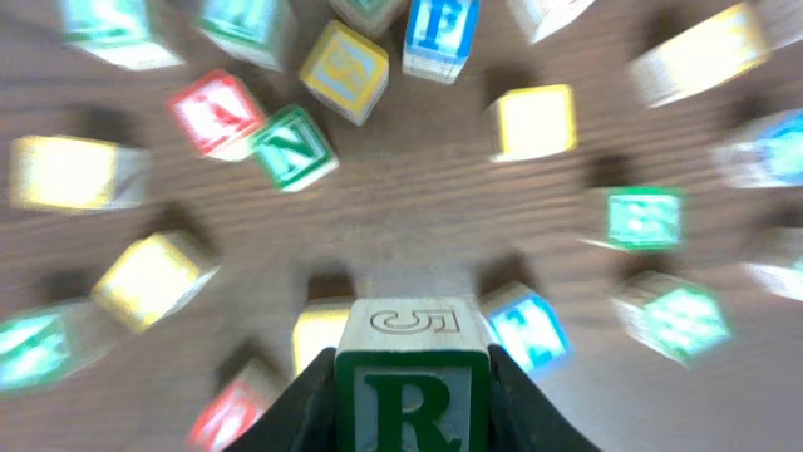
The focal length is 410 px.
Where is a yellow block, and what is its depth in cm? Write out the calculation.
Pixel: (536, 126)
Edges: (529, 87), (536, 157)
Apparent span = sqrt((536 - 529)**2 + (157 - 87)**2) = 70 px
Actual span ~ 3.4 cm
Distance = focal length * actual span / apparent span = 410 * 3.4 / 70 = 19.9 cm
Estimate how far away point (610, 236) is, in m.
0.20
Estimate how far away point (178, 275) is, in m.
0.19
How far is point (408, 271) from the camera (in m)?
0.23
